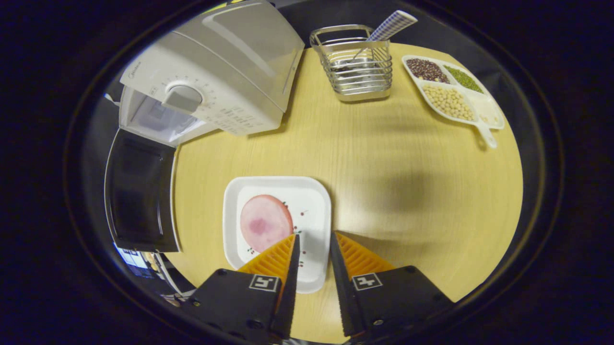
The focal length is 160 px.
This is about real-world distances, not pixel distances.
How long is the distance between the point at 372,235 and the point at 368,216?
0.023 metres

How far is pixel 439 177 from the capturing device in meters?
0.121

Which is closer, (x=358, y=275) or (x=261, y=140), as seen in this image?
(x=358, y=275)

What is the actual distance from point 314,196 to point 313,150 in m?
0.063

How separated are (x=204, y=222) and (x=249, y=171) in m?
0.148

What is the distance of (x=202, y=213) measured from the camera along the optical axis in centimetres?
23.2

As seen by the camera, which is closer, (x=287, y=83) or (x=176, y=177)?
(x=287, y=83)

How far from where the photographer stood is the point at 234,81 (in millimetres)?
108

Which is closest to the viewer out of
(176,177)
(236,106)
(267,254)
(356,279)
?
(356,279)

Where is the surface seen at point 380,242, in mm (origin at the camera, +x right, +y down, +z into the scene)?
(75, 76, 133)

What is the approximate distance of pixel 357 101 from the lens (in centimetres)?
17.9

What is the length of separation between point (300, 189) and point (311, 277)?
0.395 ft

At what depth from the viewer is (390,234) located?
131 mm

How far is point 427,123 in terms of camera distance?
135 millimetres

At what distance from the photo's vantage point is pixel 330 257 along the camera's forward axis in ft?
0.465

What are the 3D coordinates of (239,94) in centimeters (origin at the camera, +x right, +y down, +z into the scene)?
(-6.5, -8.9, 11.9)

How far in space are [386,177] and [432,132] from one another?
88 mm

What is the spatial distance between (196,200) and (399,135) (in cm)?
35.1

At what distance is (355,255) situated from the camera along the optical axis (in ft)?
0.322

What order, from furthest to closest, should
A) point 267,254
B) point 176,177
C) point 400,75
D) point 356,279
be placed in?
point 176,177 → point 400,75 → point 267,254 → point 356,279

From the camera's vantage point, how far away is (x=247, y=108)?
0.455ft

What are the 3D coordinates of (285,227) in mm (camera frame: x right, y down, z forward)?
(-24, 64, 162)

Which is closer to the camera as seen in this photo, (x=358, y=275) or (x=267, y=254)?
(x=358, y=275)
